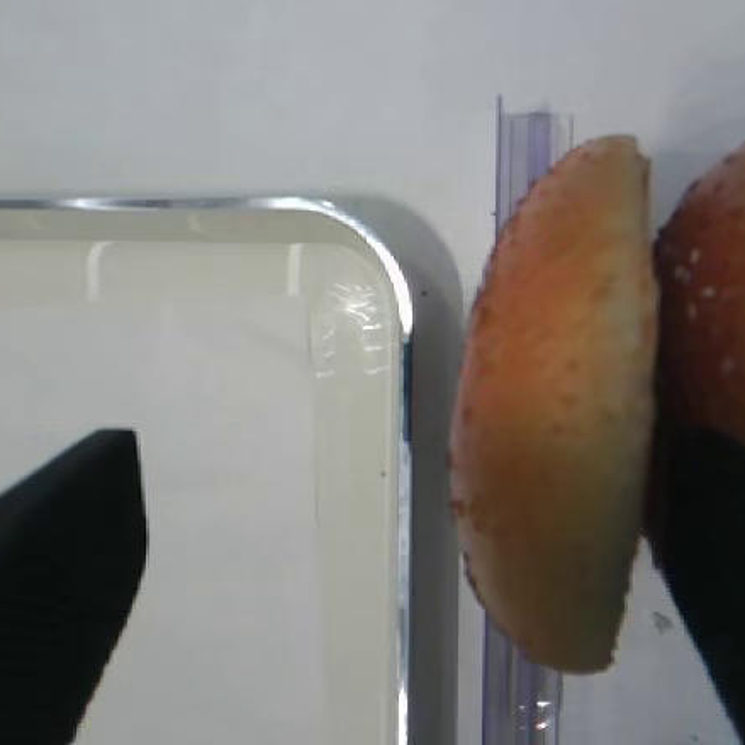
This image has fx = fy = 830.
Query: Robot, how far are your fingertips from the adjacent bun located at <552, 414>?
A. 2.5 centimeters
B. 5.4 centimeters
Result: A. 2.5 centimeters
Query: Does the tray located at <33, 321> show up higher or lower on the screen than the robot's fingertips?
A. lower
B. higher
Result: B. higher
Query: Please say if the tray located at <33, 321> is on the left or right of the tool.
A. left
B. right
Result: A. left
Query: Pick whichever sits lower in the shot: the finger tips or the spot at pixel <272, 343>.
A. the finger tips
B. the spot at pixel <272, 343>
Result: A. the finger tips
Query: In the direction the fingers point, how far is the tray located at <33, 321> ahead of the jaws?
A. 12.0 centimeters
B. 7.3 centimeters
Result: A. 12.0 centimeters
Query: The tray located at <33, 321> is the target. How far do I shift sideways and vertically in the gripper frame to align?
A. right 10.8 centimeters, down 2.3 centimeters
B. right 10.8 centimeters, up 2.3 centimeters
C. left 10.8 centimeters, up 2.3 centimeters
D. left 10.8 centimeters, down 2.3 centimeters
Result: D. left 10.8 centimeters, down 2.3 centimeters
